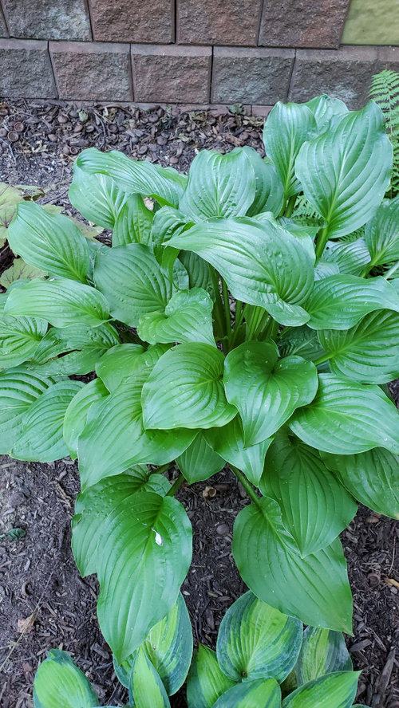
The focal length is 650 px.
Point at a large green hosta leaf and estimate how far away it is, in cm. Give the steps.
Pixel: (132, 558)
Opposite edges: (125, 475), (136, 647)
Size in pixels = sqrt((136 - 125)^2 + (647 - 475)^2) = 172 px
Real size ≈ 27.9 cm
Depth = focal length * real size / size in pixels = 650 * 27.9 / 172 = 105.4 cm
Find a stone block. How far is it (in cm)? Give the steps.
Pixel: (334, 75)
Opposite edges: (291, 78), (376, 70)
Size in pixels = sqrt((376 - 291)^2 + (78 - 70)^2) = 85 px
Real size ≈ 26.0 cm
Depth = focal length * real size / size in pixels = 650 * 26.0 / 85 = 198.8 cm
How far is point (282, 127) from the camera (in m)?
1.312
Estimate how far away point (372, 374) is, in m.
1.107
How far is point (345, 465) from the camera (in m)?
1.099
